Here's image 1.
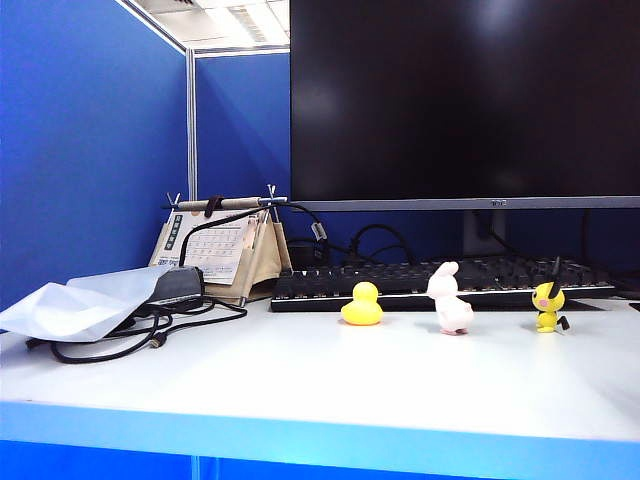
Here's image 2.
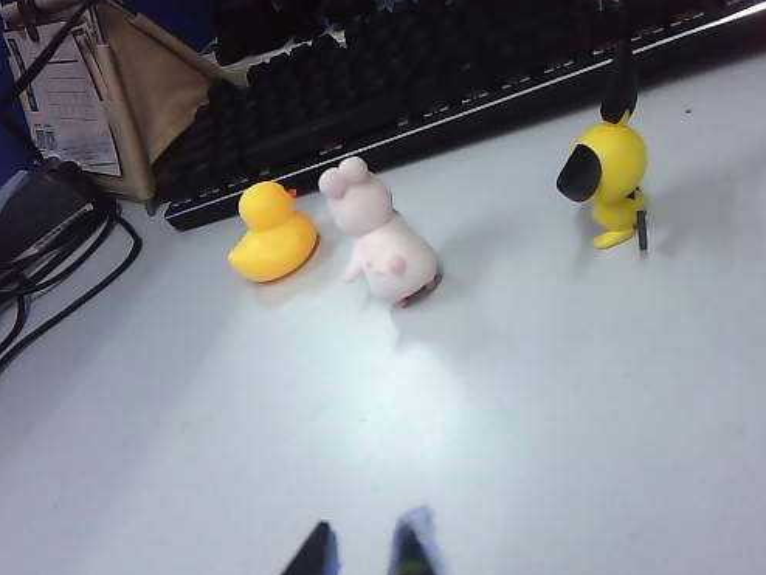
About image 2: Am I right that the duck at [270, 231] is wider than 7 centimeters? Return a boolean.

False

